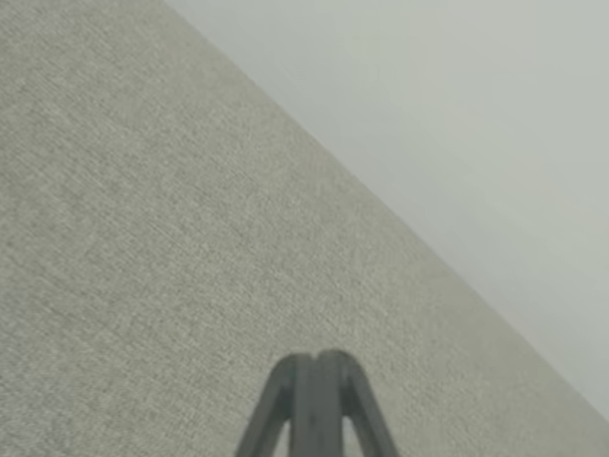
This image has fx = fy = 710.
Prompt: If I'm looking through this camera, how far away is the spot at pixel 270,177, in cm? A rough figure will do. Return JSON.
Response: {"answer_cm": 36}

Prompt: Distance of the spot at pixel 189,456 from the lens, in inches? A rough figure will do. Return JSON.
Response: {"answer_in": 8}

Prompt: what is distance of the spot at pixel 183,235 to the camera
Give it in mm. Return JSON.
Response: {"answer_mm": 280}

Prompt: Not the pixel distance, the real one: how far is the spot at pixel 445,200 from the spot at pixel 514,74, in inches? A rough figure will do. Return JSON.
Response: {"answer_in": 5}

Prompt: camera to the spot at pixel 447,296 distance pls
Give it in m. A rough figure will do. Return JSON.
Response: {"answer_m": 0.42}

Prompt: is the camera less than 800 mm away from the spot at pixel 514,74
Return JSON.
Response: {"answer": true}

